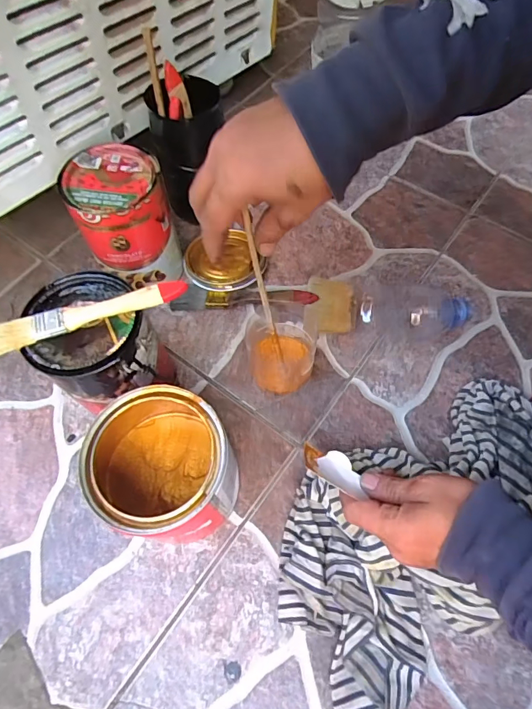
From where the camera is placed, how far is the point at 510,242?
564mm

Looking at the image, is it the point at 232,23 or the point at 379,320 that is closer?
the point at 379,320

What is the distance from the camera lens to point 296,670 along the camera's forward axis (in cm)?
36.4

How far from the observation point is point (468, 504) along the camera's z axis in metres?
0.291

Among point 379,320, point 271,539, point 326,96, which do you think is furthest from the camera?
point 379,320

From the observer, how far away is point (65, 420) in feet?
1.532

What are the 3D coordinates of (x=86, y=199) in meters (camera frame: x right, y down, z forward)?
(-0.179, -0.154, 0.430)

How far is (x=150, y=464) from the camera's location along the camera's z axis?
0.384 meters

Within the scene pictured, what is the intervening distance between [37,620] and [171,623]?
121 millimetres

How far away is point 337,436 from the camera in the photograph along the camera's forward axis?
0.447 meters

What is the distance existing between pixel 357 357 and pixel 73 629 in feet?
1.240

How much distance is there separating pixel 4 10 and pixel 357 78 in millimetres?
326

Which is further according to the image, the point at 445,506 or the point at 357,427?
the point at 357,427

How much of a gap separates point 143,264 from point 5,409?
219mm

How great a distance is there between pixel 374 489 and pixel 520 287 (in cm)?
35.0

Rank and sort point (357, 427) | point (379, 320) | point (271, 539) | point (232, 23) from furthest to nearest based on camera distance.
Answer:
point (232, 23) > point (379, 320) > point (357, 427) > point (271, 539)

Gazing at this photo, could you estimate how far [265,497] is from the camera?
0.422m

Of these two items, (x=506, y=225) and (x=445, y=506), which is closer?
(x=445, y=506)

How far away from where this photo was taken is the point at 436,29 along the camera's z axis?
222 mm

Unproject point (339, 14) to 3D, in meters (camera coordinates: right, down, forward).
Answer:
(0.085, -0.397, 0.503)

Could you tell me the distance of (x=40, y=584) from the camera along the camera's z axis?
39.9cm

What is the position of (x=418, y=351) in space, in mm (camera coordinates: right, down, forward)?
(173, -4, 493)

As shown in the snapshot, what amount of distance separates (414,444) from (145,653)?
0.311 metres
